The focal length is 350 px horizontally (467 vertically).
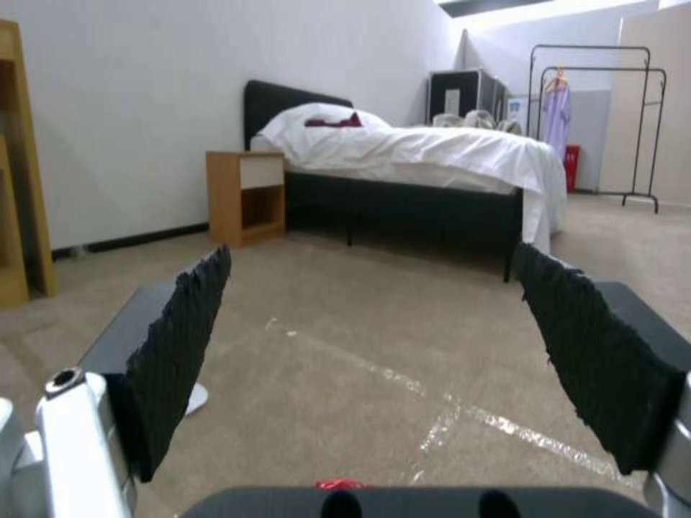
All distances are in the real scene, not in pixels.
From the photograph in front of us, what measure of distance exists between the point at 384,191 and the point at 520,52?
185.63 inches

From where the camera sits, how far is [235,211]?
2148 mm

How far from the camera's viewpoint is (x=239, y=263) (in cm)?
188.9

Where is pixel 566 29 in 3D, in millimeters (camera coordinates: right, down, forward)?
(3219, -2507, 5070)

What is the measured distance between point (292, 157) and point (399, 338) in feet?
5.05

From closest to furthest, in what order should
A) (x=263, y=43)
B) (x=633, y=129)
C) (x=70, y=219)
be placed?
(x=70, y=219) → (x=263, y=43) → (x=633, y=129)

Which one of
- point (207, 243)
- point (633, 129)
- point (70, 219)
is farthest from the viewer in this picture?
point (633, 129)

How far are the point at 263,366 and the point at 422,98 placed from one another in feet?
15.83

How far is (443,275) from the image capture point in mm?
1806

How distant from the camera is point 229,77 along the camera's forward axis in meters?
2.58

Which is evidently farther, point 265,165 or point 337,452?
point 265,165

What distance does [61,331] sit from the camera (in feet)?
3.91

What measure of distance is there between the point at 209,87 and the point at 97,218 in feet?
3.23

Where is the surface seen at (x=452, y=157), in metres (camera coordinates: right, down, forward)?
(0.554, -0.396, 1.821)

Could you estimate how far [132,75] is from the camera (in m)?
2.05

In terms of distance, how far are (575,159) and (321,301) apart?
5529 millimetres

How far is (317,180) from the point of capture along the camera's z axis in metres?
2.37

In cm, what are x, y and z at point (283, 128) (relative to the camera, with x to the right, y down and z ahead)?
(-45.0, -70.0, 250.9)

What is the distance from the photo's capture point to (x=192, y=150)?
2395 millimetres

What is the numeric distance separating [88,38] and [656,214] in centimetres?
506.2

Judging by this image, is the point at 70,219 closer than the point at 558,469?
No

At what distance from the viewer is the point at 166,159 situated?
225.8 centimetres

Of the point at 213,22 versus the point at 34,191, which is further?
the point at 213,22
